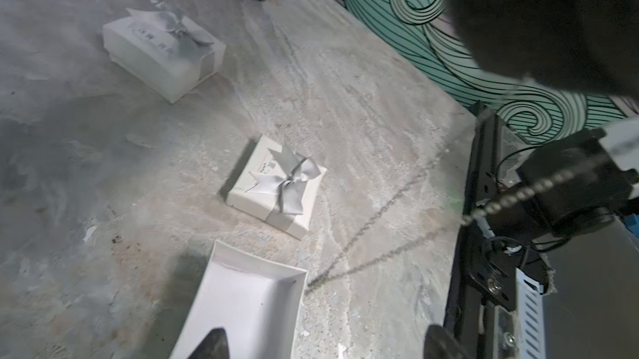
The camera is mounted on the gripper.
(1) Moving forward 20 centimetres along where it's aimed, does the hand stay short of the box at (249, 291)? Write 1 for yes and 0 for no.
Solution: 0
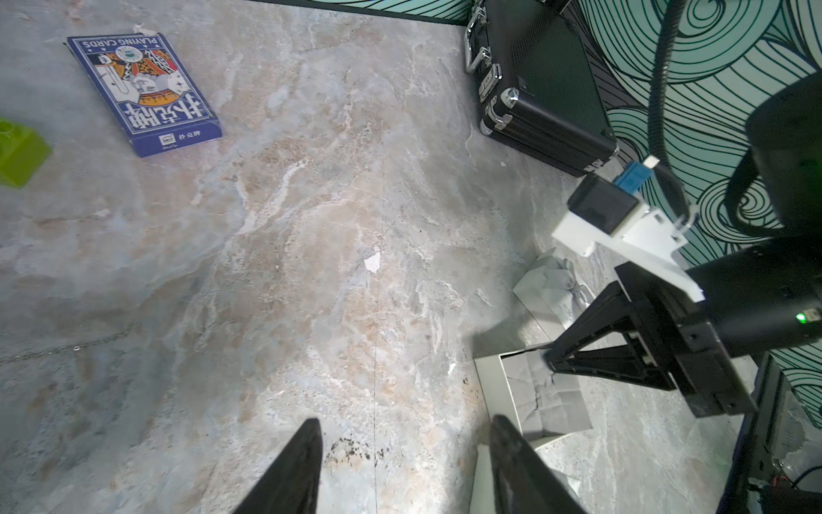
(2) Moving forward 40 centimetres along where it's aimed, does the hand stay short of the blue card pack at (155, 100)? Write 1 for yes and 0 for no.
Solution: 0
